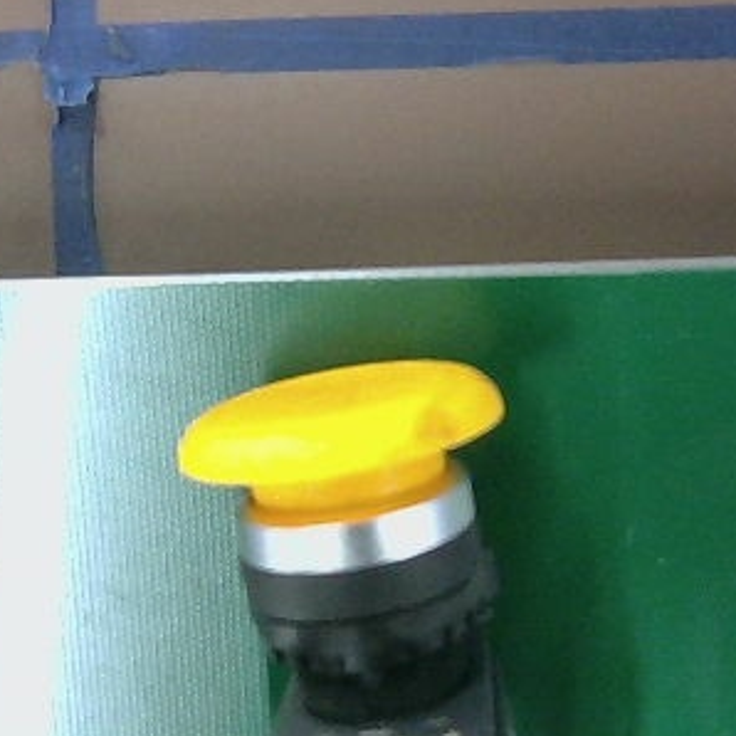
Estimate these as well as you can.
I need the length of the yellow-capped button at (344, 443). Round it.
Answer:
approximately 4 cm
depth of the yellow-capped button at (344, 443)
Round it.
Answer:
approximately 14 cm
